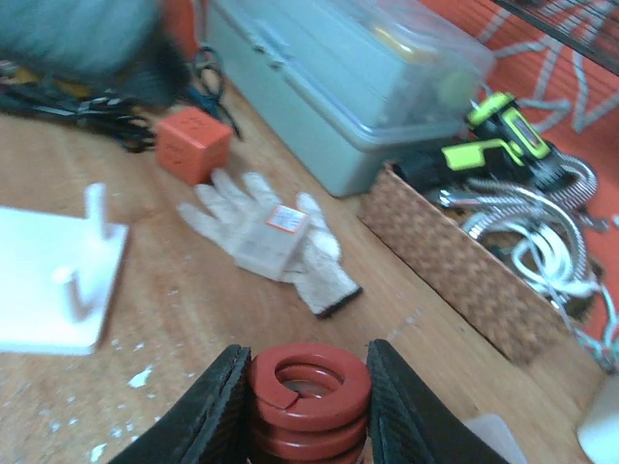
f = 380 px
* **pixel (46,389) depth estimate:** 251mm
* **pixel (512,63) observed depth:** 512mm
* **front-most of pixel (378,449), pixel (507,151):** pixel (378,449)
